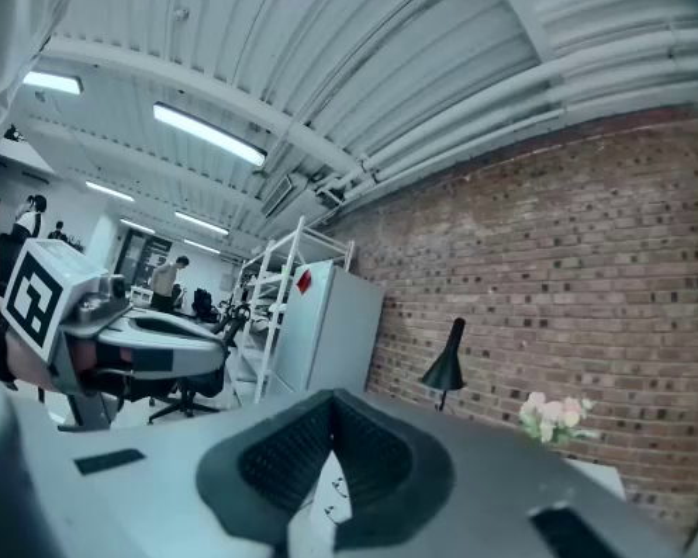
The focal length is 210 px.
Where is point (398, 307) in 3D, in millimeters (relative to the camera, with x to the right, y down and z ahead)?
(375, 210, 1564)

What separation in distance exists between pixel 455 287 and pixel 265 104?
85.57 inches

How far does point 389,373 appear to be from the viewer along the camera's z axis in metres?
1.433

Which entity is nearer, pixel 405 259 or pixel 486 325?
pixel 486 325

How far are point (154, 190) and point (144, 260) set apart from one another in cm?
209.2

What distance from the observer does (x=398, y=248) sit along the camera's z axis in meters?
1.744

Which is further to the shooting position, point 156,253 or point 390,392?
point 156,253

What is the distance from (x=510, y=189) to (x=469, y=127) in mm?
490

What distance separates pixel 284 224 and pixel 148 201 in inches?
140.22

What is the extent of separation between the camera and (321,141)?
1877mm

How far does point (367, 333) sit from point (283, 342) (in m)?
0.628

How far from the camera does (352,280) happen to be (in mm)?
1420

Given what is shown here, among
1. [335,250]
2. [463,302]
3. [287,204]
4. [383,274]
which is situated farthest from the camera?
[287,204]

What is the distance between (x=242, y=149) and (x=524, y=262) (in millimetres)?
2340

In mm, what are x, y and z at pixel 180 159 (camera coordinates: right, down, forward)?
(-2478, -1808, 2367)

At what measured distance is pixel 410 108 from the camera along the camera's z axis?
4.762ft

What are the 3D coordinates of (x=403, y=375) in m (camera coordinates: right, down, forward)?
(0.370, 0.653, 1.341)

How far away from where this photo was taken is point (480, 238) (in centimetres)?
121.6

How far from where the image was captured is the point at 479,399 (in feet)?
3.063

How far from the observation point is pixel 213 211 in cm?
391.0

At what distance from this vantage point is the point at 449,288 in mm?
1292

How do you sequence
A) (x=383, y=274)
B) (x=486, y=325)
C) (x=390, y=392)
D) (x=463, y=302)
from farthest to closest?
(x=383, y=274) → (x=390, y=392) → (x=463, y=302) → (x=486, y=325)

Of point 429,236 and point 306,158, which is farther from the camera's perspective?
point 306,158
